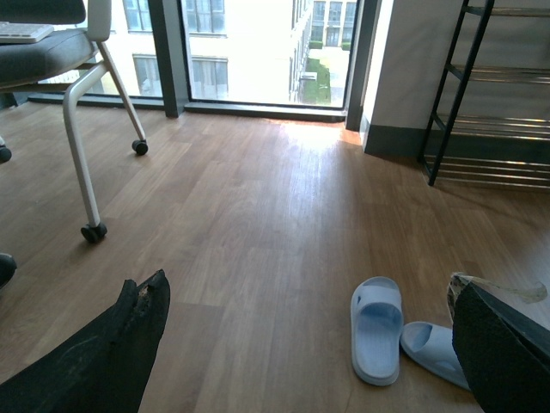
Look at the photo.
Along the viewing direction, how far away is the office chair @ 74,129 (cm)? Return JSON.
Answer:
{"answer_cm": 76.1}
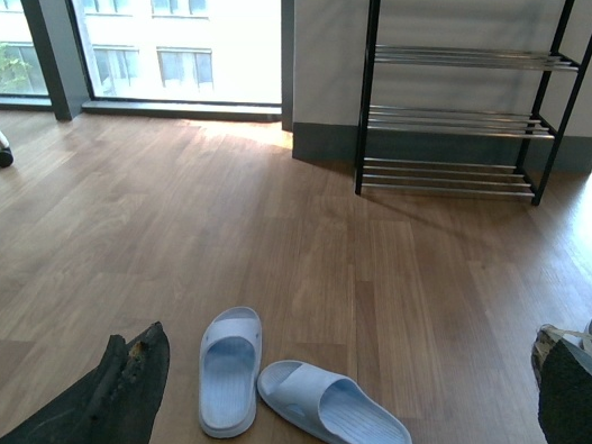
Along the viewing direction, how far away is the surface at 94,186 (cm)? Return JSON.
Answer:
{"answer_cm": 127.4}
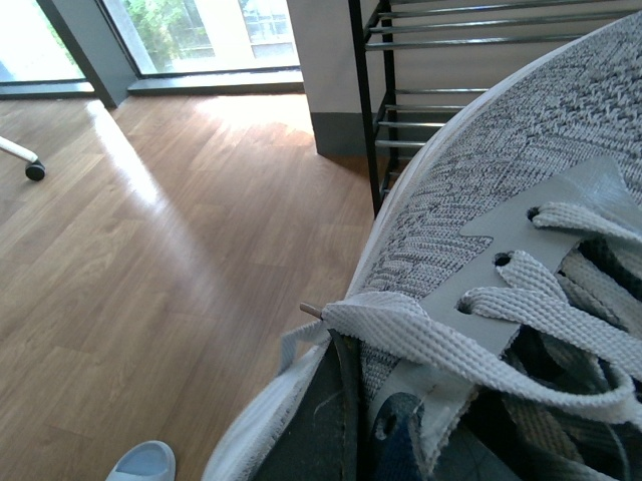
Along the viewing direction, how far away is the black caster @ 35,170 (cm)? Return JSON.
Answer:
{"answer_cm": 118.0}
